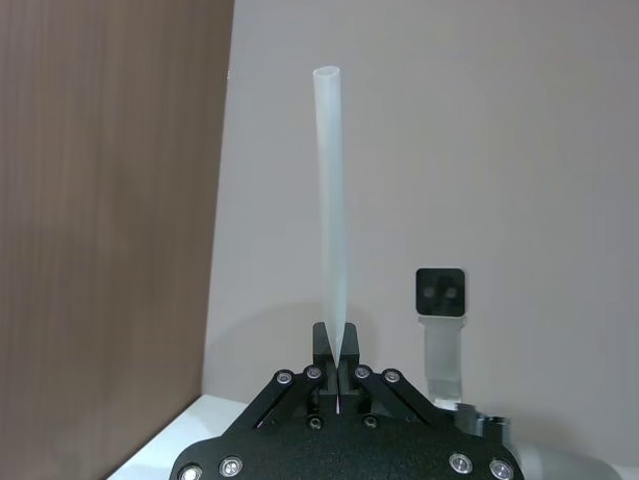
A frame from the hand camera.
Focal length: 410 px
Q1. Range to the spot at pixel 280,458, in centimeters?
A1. 11.7 centimeters

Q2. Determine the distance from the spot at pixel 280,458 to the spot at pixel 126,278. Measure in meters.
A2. 0.518 meters

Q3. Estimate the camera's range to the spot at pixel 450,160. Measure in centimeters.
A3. 70.1 centimeters

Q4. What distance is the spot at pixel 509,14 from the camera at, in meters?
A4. 0.670 meters

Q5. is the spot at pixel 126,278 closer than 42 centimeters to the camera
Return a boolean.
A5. False

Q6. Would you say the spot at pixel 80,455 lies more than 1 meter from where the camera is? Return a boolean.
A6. False

